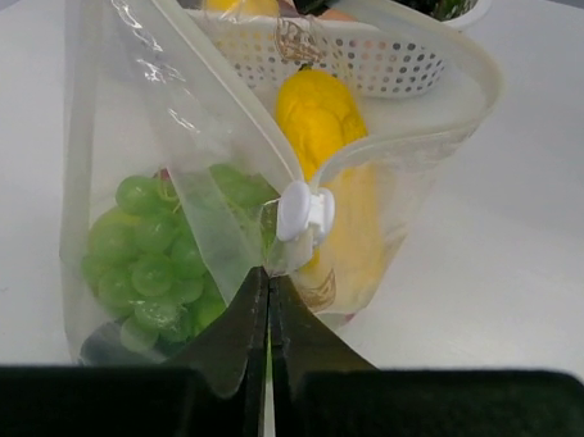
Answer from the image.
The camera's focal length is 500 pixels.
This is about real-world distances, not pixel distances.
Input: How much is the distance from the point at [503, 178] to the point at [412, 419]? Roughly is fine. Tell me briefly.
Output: Around 40 centimetres.
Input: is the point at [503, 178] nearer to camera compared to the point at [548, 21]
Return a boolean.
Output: true
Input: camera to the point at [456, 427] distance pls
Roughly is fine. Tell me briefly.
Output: Somewhere near 3 centimetres.
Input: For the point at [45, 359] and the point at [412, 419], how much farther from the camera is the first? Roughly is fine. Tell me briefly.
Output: 27 centimetres.
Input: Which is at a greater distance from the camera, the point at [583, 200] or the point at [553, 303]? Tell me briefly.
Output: My answer is the point at [583, 200].
